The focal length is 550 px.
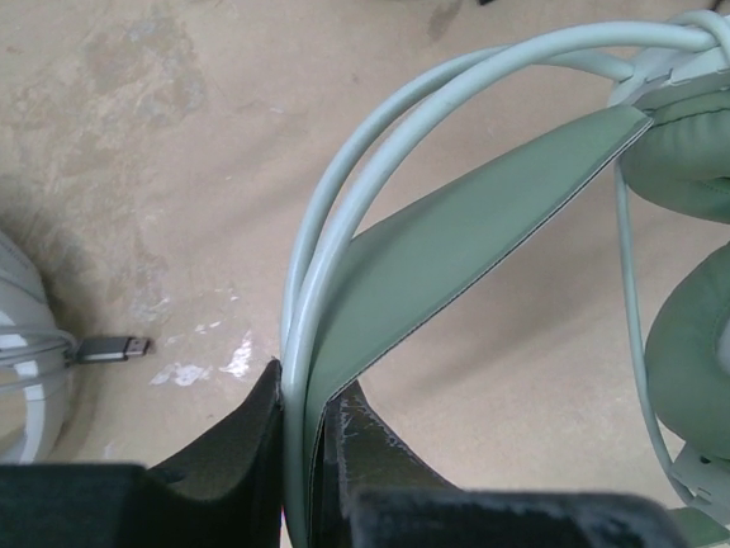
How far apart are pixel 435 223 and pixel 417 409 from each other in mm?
224

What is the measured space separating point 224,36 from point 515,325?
10.23 inches

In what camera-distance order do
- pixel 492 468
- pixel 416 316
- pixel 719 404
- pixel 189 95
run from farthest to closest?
pixel 189 95
pixel 492 468
pixel 719 404
pixel 416 316

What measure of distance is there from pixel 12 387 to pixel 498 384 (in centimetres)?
27.6

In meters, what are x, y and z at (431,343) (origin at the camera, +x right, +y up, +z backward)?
(0.040, -0.042, -0.331)

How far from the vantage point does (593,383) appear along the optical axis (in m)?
0.321

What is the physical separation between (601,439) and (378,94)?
0.807ft

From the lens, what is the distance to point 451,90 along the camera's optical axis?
0.387 feet

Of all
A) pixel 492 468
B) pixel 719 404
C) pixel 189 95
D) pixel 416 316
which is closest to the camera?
pixel 416 316

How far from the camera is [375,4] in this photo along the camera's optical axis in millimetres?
343

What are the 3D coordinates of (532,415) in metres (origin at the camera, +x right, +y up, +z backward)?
(0.099, -0.084, -0.323)

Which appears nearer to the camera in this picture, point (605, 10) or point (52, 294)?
point (605, 10)

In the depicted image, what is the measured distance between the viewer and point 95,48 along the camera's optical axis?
361 millimetres

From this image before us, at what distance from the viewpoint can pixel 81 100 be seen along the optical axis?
1.183 feet

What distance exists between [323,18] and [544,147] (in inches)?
10.23

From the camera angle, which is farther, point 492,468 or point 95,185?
point 95,185

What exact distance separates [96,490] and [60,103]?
1.319 ft

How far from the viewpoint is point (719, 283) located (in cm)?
17.2

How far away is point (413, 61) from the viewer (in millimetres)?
339

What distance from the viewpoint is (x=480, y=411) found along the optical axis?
0.327 m

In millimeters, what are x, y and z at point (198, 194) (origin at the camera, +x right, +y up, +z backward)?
(-108, 51, -350)

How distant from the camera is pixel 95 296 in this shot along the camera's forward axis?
354 mm

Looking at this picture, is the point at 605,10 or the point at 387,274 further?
the point at 605,10
